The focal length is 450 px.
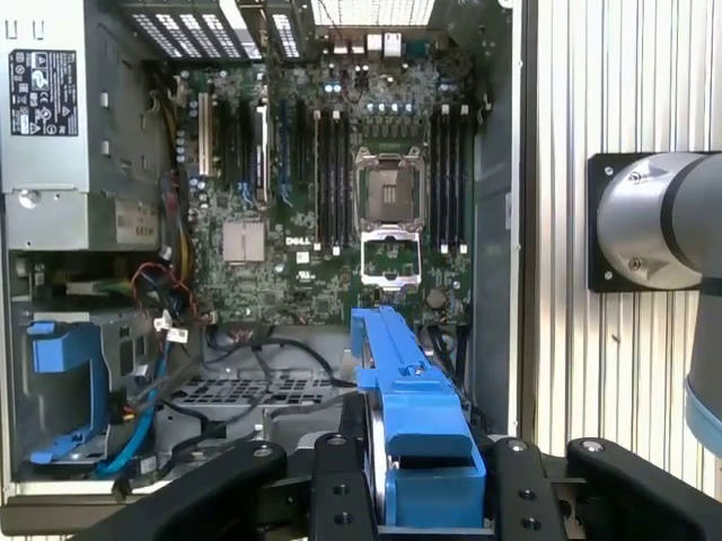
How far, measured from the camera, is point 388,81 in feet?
1.573

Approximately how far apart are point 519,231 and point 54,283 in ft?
1.287

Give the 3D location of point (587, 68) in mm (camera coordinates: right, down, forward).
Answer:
(259, -239, 506)

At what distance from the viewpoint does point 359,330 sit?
21.6 cm

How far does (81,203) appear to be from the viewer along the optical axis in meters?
0.342

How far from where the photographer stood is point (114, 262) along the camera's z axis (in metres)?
0.458

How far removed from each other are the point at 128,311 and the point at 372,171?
0.927 ft

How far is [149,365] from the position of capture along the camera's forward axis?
1.390 feet

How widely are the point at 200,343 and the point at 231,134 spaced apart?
0.765 feet

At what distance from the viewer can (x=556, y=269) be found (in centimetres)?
52.5

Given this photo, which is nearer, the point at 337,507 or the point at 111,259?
the point at 337,507

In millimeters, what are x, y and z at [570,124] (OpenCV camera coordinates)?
(242, -176, 512)

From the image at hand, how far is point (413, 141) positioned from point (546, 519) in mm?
450

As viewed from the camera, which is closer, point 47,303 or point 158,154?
point 47,303

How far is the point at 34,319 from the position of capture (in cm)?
35.6

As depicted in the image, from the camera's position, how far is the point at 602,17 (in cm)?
50.2

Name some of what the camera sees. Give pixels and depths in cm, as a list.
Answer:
- motherboard (340, 192): 48.7 cm
